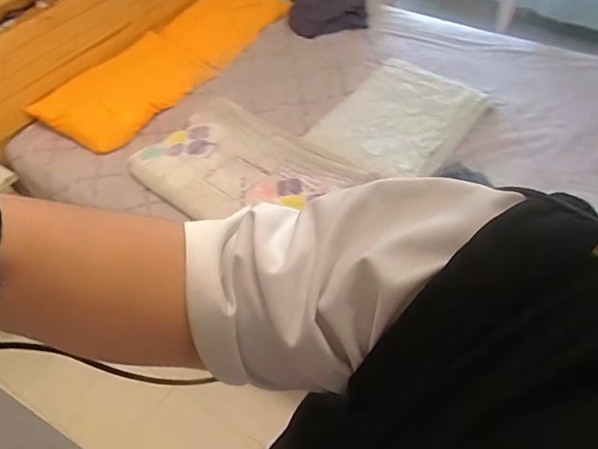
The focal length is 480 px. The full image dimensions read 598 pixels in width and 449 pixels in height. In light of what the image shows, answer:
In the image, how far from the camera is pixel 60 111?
1794 millimetres

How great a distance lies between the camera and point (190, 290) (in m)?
0.317

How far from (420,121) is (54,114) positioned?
1.363m

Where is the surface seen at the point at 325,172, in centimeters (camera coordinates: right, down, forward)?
(8.9, -17.4, 158.6)

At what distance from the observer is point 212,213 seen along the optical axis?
1505 mm

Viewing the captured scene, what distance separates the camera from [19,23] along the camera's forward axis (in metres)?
1.626

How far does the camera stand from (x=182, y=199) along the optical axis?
1.487 meters

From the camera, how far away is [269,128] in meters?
1.790

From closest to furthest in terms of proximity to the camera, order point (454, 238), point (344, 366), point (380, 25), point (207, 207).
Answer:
1. point (454, 238)
2. point (344, 366)
3. point (207, 207)
4. point (380, 25)

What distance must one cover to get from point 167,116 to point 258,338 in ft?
5.980

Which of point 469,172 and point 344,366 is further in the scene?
point 469,172

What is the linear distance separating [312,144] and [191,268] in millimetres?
1345

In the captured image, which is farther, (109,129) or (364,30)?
(364,30)

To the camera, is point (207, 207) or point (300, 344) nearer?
point (300, 344)

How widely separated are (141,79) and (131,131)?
0.687 feet

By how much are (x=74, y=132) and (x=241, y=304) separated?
1.795 m

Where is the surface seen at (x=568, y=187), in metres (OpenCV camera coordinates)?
(0.916, -0.127, 1.619)

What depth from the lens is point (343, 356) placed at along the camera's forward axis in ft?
0.963

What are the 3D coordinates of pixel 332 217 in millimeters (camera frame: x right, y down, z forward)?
(23, -5, 326)

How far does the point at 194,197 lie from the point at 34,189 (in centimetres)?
69.6

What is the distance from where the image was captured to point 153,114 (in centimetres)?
191.4

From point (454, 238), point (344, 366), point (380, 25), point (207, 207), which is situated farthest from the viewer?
point (380, 25)

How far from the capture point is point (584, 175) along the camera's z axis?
5.330 ft
